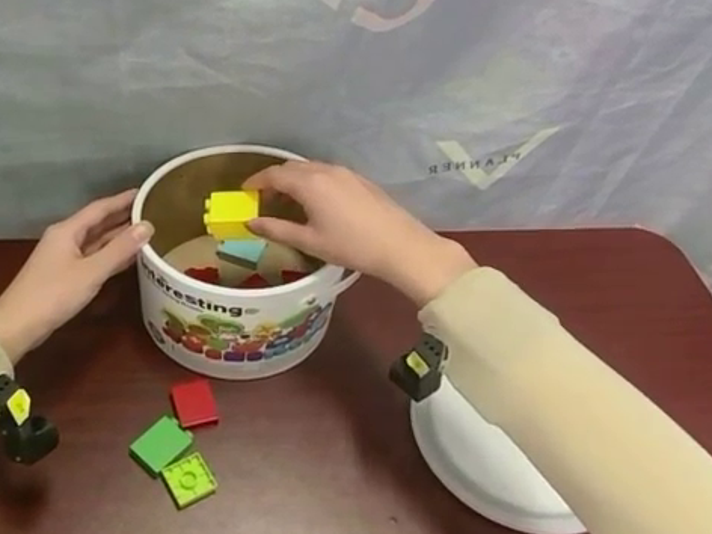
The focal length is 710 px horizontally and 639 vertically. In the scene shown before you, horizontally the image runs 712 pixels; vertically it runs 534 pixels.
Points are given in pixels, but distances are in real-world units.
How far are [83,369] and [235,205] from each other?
209mm

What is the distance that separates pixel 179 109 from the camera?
54.0 centimetres

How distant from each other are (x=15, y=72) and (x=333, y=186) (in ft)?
0.79

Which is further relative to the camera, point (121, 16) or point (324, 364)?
point (324, 364)

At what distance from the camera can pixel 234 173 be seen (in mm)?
650

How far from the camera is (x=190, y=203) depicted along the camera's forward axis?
65.1 cm

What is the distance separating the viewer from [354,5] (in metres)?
0.47

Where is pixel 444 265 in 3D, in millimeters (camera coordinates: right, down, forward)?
(54, -2, 472)

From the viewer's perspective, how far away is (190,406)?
588mm

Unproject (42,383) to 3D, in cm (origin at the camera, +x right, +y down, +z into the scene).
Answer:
(-26.1, 11.1, 58.3)

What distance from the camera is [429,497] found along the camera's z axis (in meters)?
0.60

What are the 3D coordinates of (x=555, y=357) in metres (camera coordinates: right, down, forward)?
(0.104, 0.052, 0.422)

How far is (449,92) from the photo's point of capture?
623mm

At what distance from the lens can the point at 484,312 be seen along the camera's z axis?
0.45 m

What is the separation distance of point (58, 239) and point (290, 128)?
8.78 inches

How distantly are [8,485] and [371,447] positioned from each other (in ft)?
0.93

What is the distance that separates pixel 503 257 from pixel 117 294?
0.38m

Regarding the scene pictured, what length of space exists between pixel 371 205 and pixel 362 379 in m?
0.22

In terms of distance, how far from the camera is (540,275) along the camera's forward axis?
72.5 centimetres
